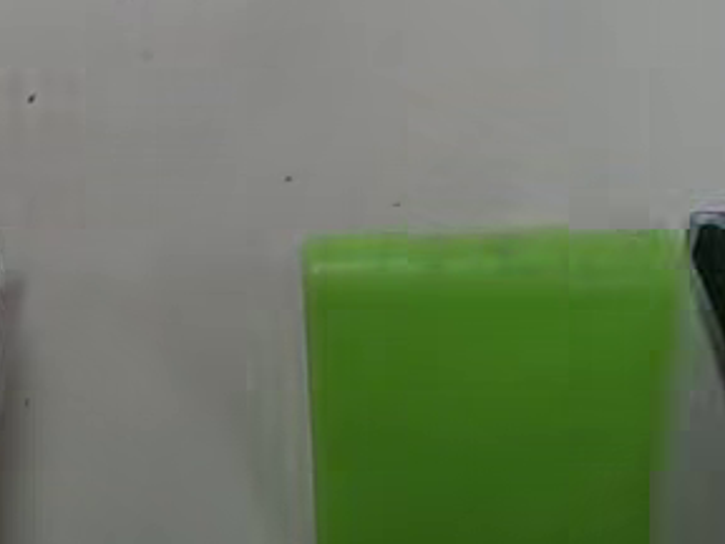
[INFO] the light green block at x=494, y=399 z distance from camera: 83 millimeters.
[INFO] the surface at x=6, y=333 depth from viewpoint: 102 millimeters.
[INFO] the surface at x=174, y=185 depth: 109 millimeters.
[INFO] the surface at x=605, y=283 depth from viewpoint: 82 millimeters.
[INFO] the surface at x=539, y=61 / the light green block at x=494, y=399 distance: 52 millimeters.
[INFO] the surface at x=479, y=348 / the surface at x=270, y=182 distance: 36 millimeters.
